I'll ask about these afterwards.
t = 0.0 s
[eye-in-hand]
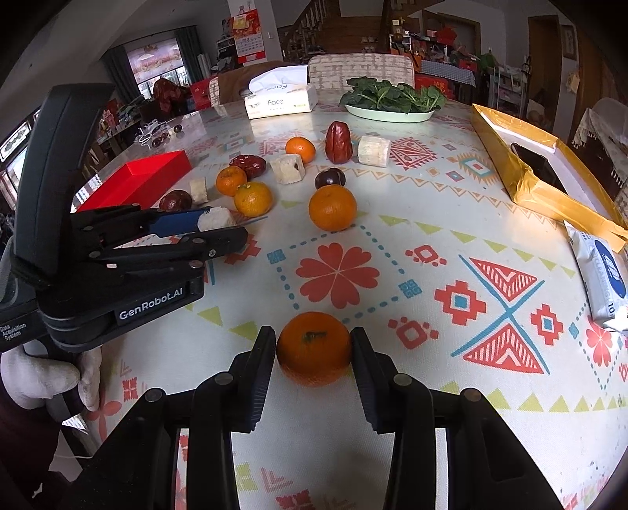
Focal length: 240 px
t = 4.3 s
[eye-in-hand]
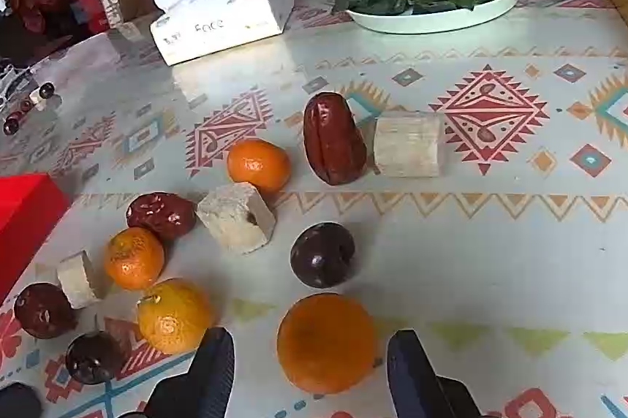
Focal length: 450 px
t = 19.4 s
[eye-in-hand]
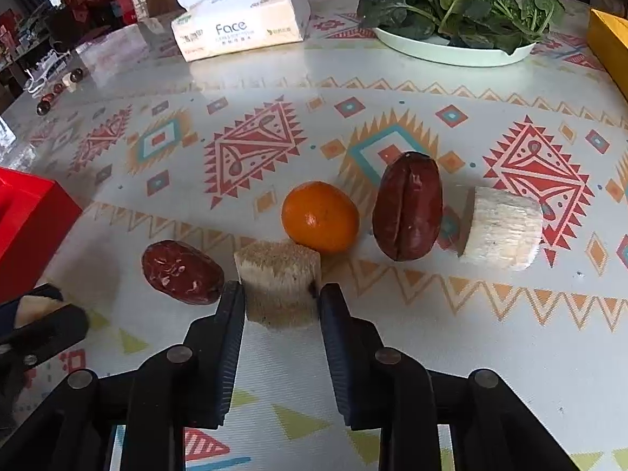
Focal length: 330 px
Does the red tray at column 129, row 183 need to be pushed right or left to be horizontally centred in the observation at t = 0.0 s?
right

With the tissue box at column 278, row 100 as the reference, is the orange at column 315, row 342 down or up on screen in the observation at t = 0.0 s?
down

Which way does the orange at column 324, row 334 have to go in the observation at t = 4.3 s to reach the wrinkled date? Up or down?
up

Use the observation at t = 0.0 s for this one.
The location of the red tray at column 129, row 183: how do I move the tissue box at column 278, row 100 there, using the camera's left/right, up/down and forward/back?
left: 0.299 metres / down: 0.167 metres / back: 0.032 metres

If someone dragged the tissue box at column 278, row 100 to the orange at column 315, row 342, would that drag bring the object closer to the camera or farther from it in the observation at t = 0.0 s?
closer

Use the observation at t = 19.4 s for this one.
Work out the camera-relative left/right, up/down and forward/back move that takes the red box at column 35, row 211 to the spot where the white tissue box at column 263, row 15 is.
right: 0.158 metres / up: 0.192 metres / forward: 0.101 metres

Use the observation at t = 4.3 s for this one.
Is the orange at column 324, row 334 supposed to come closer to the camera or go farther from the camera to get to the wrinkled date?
farther

